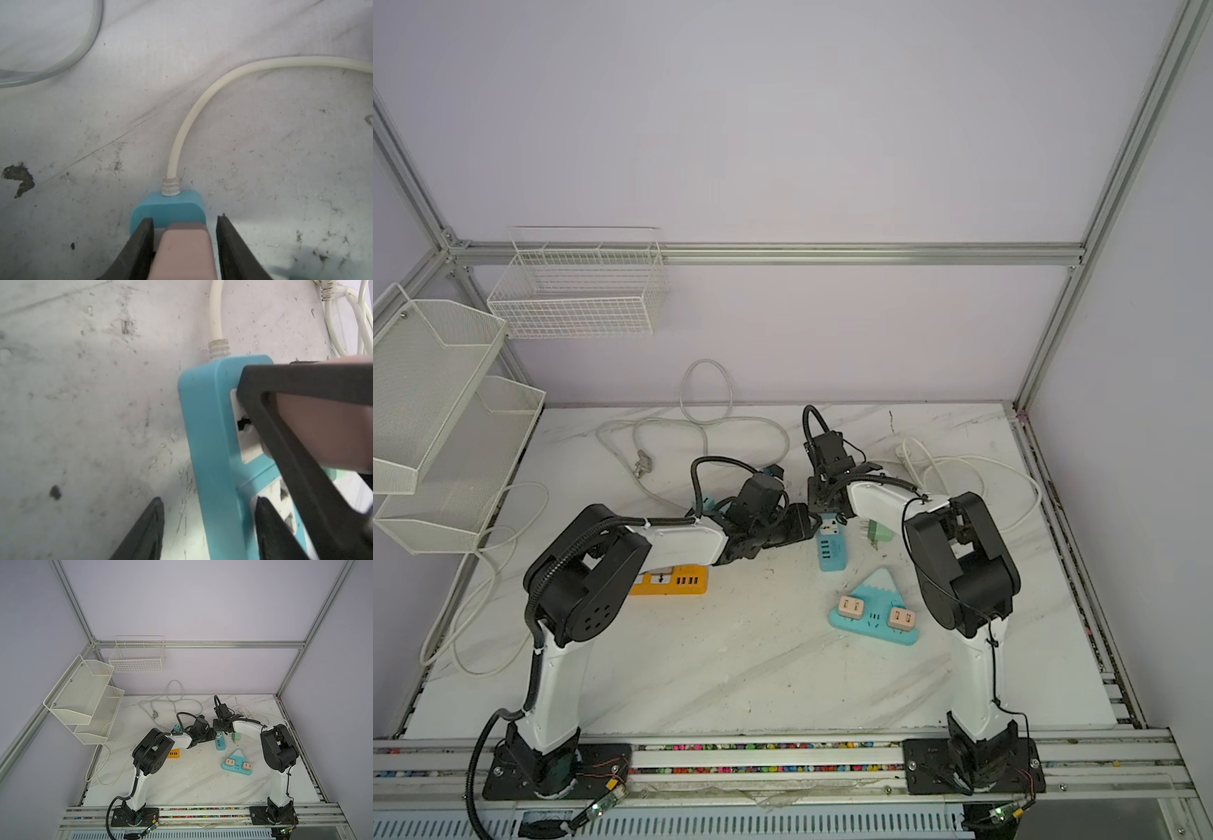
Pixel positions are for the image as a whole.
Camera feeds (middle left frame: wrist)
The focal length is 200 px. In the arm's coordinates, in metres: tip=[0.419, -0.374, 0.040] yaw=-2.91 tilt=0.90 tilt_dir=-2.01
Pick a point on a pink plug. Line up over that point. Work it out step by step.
Pink plug: at (334, 432)
Going straight down, the gripper lands at: (210, 512)
Offset right in the picture: about 0.021 m
Offset up in the picture: about 0.033 m
Picture right, in the arm's axes = (cos(yaw), sin(yaw)) = (cos(-2.91), sin(-2.91)) = (-0.973, -0.230)
Picture up, in the arm's axes = (-sin(yaw), cos(yaw)) = (0.230, -0.973)
Move = offset right * picture right + offset up * picture up = 0.021 * (-0.973, -0.230) + 0.033 * (0.230, -0.973) = (-0.013, -0.037) m
Target = tip + move = (0.419, -0.374) + (-0.013, -0.037) = (0.406, -0.411) m
Length of the move = sqrt((-0.013)^2 + (-0.037)^2) = 0.039 m
Lined up before the move (within 0.02 m)? 0.039 >= 0.02, so no
